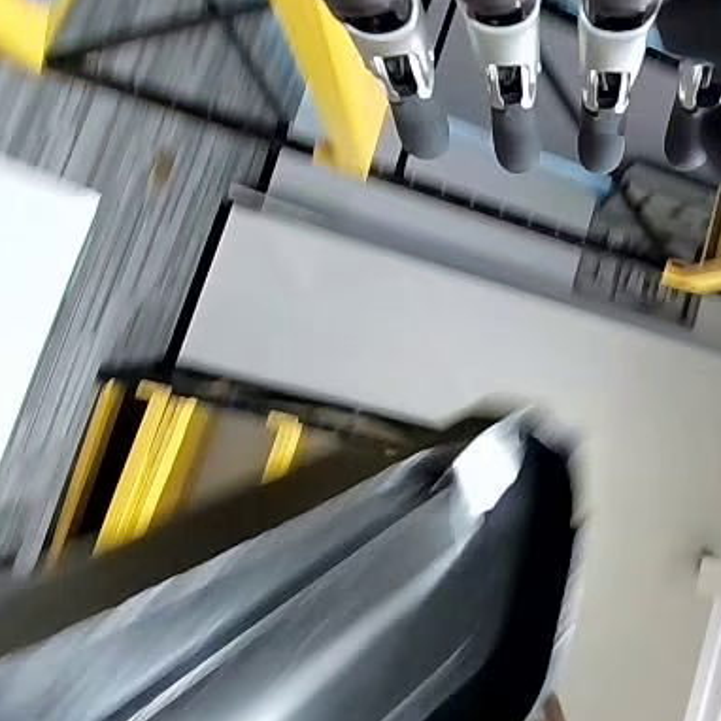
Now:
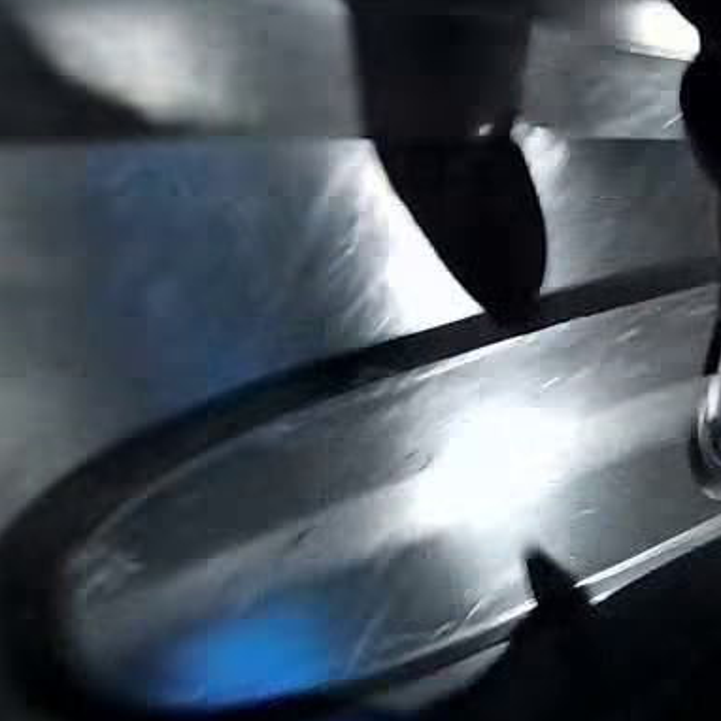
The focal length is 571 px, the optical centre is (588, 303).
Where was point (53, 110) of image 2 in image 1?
moved
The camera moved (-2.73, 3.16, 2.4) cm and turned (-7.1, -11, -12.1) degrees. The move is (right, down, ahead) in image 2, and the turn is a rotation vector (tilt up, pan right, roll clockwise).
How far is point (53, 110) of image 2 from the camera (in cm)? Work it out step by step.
Same point in image 1: it moved, so can't triangulate
Depth by eye ≈ 7.1 cm
